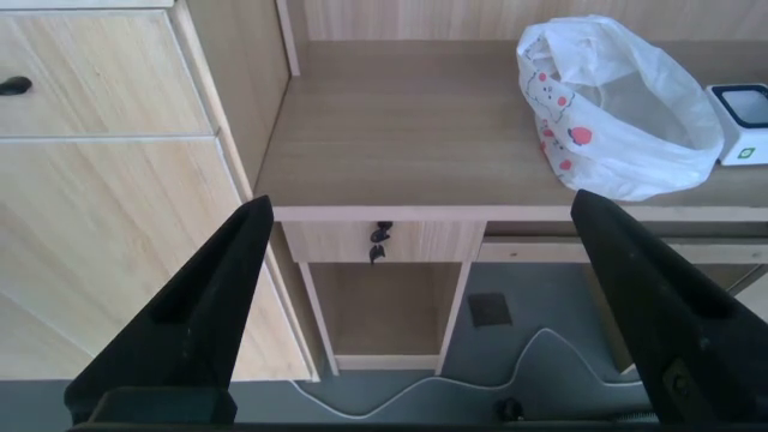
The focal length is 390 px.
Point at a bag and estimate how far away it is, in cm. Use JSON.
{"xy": [609, 148], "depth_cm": 48.5}
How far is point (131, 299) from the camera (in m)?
0.67
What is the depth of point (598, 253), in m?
0.12
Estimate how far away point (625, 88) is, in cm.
62.7
